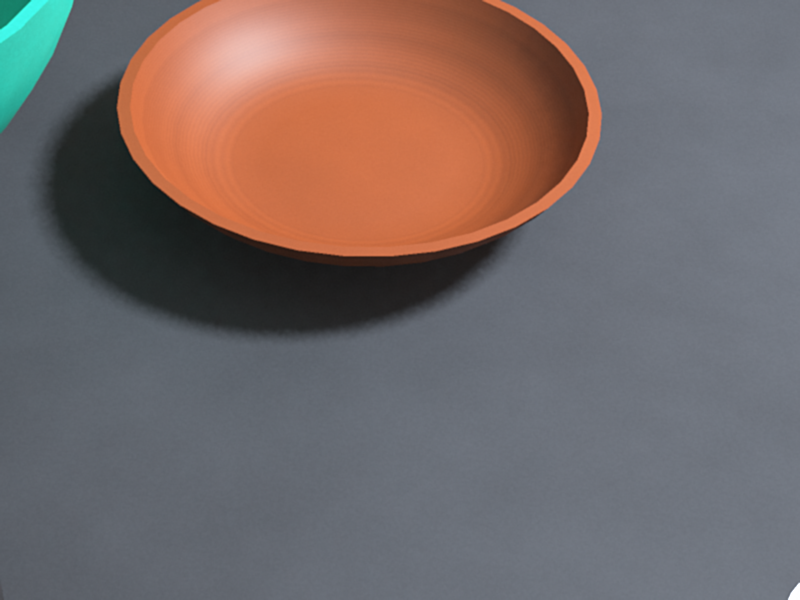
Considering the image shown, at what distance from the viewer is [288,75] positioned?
0.444 meters

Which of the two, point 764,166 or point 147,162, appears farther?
point 764,166

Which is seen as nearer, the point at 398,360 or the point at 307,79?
the point at 398,360

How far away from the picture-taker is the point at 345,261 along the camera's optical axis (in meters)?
0.372

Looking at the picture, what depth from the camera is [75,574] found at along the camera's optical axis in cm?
33.0

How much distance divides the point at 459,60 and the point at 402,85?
0.016m

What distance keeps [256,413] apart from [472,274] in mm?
66

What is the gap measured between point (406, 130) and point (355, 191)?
28 millimetres

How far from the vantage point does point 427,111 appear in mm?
438

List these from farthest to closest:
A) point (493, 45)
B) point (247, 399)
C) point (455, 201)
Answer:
point (493, 45) > point (455, 201) > point (247, 399)

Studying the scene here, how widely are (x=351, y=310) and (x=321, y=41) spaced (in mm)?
93

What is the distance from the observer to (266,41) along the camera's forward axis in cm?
44.4

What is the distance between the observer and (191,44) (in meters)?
0.433

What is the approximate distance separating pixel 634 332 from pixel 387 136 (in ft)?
0.278

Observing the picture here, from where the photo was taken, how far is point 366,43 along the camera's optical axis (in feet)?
1.477

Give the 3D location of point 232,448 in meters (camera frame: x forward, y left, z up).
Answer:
(0.356, 0.034, -0.030)

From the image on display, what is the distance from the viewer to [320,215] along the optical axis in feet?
1.331

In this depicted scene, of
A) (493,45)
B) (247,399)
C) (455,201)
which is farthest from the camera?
(493,45)

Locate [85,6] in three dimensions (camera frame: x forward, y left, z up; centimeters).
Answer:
(47.4, 8.6, 8.0)

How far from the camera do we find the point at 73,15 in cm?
47.0

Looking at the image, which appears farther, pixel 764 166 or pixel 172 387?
pixel 764 166

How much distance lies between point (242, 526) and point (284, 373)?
43 mm

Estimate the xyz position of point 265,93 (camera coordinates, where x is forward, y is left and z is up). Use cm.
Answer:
(43.9, 3.4, 5.2)
